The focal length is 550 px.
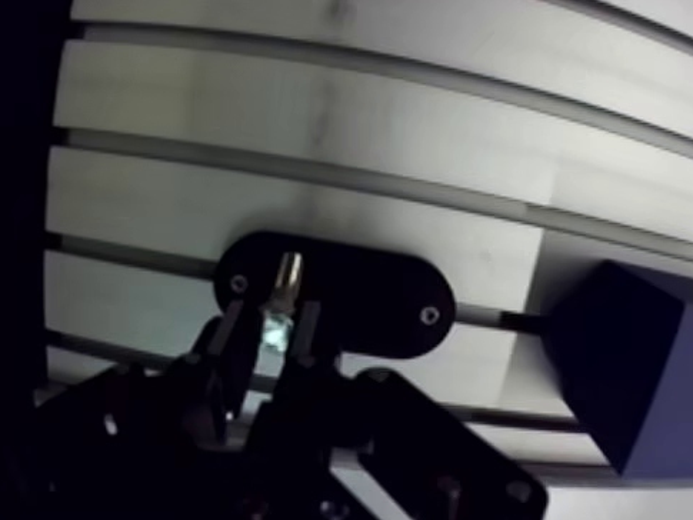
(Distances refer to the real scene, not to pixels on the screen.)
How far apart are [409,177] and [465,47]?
6.1cm

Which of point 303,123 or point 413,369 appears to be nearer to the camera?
point 303,123

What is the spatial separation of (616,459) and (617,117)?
15.2cm

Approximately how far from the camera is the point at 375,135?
22.4cm

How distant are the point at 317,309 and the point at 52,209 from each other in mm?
151

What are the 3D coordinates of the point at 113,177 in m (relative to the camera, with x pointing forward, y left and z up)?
(0.229, 0.105, 0.037)

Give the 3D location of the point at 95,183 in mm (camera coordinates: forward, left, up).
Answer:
(230, 115, 35)

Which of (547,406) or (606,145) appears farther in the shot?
(547,406)

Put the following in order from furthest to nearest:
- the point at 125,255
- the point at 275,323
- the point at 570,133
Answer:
the point at 125,255 > the point at 570,133 > the point at 275,323

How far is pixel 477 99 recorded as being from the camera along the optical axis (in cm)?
22.0

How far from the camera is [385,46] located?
21.5 centimetres

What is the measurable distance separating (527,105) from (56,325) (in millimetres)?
246

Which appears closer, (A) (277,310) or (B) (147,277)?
(A) (277,310)

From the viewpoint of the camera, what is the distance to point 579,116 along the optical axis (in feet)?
0.74

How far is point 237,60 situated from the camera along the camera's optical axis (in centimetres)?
21.7

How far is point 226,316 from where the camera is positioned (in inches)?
6.44

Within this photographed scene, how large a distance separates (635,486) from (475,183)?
0.635ft

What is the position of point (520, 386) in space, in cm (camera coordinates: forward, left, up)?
(25.0, -8.4, -6.1)

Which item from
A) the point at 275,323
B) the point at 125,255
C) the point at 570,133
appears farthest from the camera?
the point at 125,255

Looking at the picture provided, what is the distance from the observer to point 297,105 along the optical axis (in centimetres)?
22.2

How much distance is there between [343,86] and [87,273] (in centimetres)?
14.5

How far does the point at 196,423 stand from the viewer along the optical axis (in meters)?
0.12

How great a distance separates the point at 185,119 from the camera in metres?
0.22
